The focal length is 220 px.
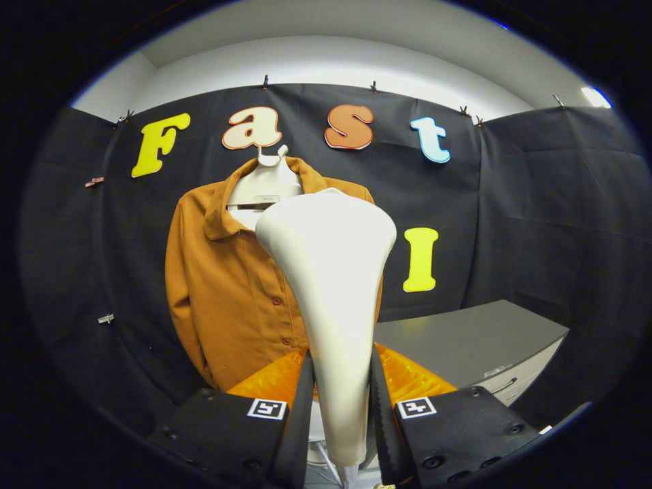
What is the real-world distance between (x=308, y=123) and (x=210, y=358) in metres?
0.937

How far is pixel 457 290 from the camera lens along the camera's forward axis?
3.226 feet

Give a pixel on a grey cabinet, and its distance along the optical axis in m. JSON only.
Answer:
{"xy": [467, 339], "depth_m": 0.384}

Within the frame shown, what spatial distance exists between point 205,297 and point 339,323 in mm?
337

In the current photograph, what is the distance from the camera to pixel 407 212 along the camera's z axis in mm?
895

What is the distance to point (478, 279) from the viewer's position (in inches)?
37.31

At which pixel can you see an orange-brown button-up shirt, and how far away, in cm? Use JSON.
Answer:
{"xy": [223, 285], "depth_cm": 36.1}

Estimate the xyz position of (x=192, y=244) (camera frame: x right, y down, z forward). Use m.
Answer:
(-0.244, -0.003, 0.354)

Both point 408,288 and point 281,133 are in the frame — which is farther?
point 408,288

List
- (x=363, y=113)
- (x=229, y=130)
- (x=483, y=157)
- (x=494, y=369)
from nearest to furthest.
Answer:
(x=494, y=369), (x=229, y=130), (x=363, y=113), (x=483, y=157)

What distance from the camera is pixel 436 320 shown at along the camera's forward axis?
1.630ft

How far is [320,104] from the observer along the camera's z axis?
2.509 feet

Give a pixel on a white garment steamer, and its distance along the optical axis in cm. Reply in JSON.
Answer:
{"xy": [331, 285], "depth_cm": 11.7}

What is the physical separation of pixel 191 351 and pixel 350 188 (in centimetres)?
50.5

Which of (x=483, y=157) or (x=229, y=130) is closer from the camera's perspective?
(x=229, y=130)

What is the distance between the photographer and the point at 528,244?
0.719m

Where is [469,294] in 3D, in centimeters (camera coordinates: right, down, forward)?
(76.2, 30.0, 98.1)

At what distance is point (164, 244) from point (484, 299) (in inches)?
59.73

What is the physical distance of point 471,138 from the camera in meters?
0.908

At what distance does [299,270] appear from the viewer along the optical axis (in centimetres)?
12.0

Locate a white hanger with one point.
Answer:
(264,183)
